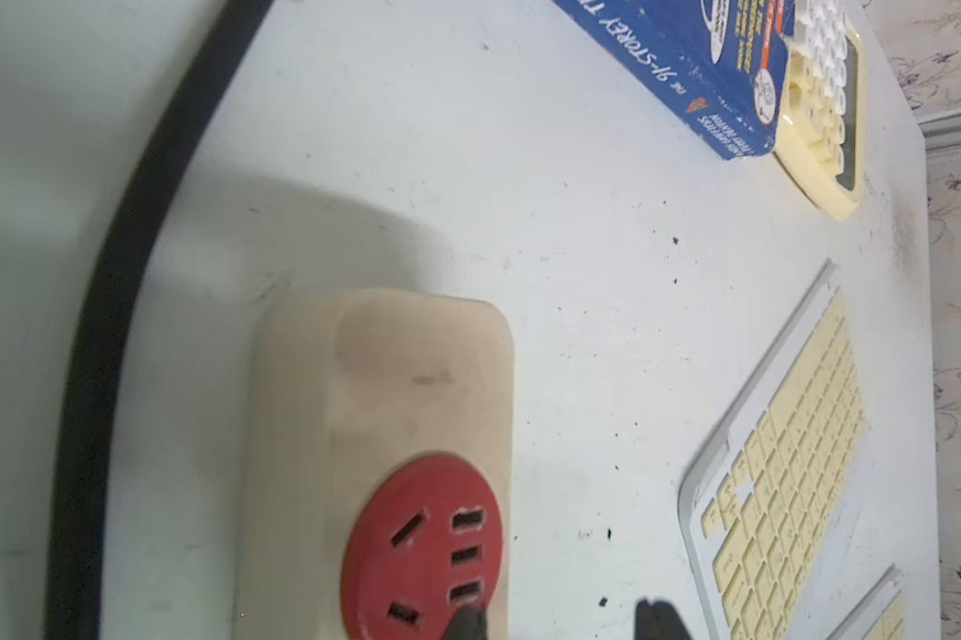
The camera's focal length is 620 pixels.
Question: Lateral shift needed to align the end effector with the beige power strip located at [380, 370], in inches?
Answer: left by 1.4

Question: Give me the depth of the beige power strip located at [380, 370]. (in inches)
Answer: 4.5

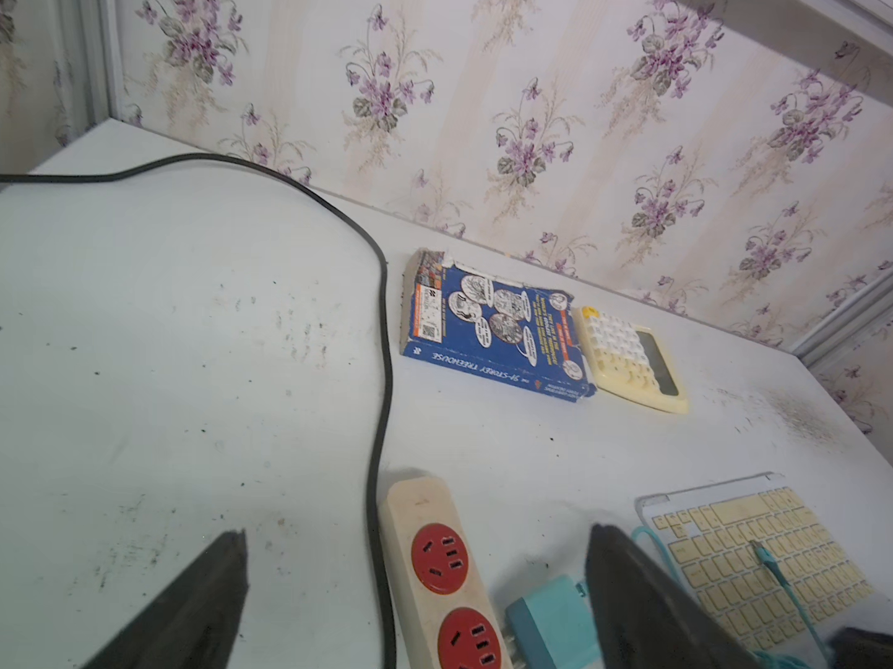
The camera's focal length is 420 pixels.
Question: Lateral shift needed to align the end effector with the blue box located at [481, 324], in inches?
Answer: right by 2.4

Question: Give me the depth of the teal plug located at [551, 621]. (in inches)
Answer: 9.7

